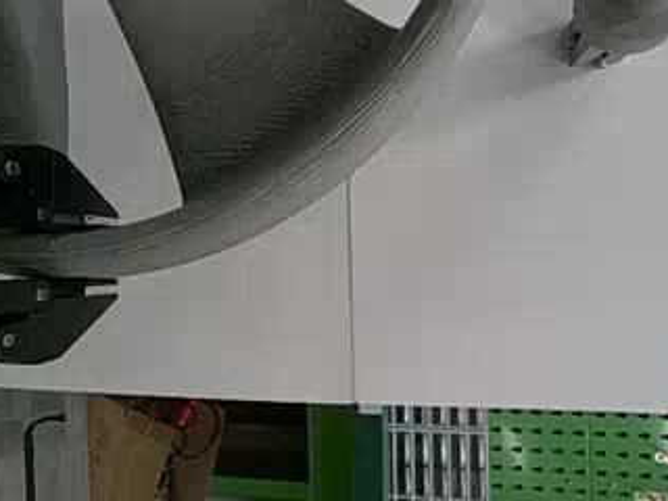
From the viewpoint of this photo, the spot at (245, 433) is 1.064 metres away.
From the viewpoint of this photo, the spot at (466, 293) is 0.381 metres away.
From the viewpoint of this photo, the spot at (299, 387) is 0.396 metres away.
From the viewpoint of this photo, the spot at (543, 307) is 0.374 metres away.
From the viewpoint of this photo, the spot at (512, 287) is 0.377 metres away.
